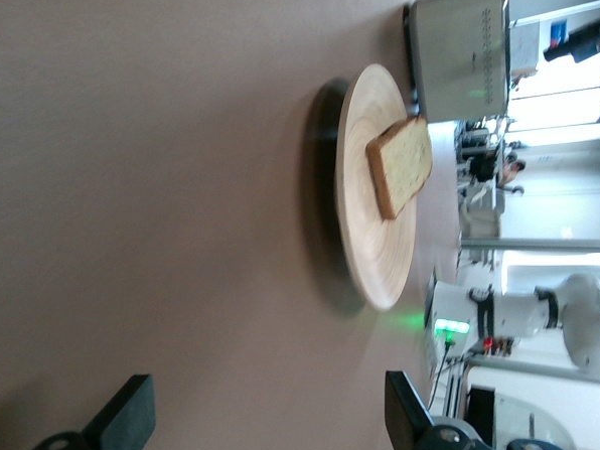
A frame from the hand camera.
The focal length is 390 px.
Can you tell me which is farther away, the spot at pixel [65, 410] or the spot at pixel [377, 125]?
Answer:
It would be the spot at pixel [377, 125].
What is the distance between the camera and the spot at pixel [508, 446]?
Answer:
Roughly 9.8 centimetres.
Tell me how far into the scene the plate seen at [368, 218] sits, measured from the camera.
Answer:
Approximately 49.9 centimetres.
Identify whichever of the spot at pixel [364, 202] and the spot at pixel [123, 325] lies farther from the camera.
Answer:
the spot at pixel [364, 202]
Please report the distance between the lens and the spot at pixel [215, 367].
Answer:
It's 26.5 centimetres away.
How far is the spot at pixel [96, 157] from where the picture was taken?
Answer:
18.9 centimetres.
